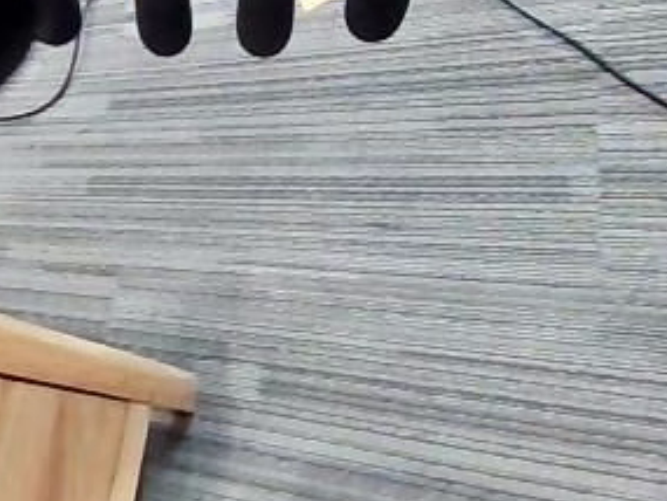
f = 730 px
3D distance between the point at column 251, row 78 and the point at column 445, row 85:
0.212 metres
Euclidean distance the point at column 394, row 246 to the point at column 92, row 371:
0.284 metres
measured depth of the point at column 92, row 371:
0.524 metres
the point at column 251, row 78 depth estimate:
0.779 metres
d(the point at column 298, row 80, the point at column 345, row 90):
0.056 metres
